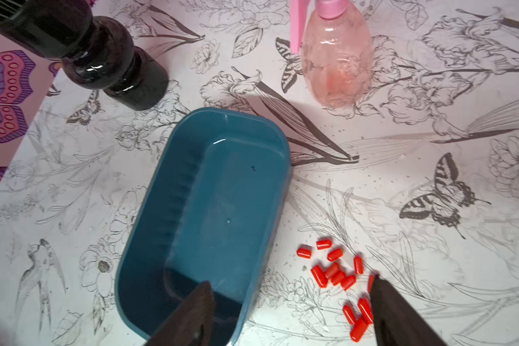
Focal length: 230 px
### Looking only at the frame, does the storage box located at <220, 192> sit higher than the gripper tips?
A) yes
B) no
A

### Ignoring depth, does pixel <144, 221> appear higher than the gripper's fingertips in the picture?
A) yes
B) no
A

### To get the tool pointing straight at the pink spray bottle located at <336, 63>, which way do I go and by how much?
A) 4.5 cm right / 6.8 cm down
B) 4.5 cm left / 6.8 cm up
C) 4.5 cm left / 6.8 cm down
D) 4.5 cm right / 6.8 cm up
D

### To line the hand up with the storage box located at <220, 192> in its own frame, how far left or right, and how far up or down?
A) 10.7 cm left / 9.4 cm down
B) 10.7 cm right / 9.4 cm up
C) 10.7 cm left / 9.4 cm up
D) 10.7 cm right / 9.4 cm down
A

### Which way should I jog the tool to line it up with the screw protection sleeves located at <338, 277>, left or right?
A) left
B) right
B

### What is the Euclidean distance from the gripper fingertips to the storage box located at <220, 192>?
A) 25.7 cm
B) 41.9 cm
A

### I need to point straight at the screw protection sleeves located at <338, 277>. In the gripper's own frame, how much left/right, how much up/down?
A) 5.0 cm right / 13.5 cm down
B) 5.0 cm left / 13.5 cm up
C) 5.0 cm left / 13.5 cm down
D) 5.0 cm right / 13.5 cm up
A

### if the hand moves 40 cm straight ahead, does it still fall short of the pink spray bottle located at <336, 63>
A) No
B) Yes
A

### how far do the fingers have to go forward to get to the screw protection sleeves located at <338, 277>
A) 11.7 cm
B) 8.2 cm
A

